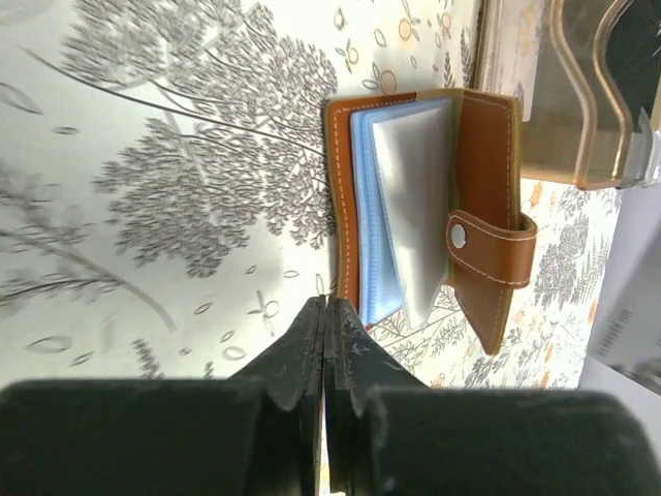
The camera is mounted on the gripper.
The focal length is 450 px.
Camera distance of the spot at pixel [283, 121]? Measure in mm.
The depth is 151 millimeters.
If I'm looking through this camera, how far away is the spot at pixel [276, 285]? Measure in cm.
The spot at pixel [276, 285] sits about 16.5 centimeters away.
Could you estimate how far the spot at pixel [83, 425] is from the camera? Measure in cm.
Somewhere near 3.1 centimeters.
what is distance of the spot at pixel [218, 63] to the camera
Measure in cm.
The camera is 13.0 centimeters from the spot at pixel [218, 63].
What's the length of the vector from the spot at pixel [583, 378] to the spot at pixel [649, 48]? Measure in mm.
Close to 523 millimeters.
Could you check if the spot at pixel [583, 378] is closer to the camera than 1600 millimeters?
yes
